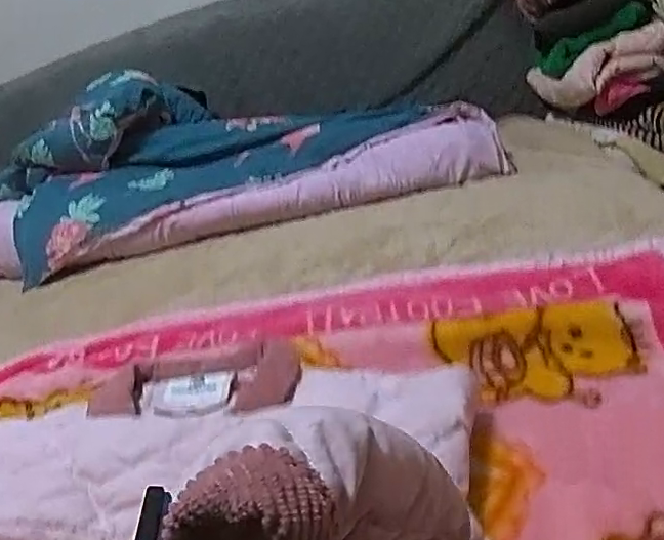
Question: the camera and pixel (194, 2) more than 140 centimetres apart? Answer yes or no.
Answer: Yes

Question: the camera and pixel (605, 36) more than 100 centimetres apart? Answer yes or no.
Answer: Yes

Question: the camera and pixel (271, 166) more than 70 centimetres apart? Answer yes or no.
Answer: Yes

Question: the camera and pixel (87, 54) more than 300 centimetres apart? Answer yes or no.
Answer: No

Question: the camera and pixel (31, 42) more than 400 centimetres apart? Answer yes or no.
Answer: No

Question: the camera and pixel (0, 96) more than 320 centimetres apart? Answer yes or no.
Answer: No

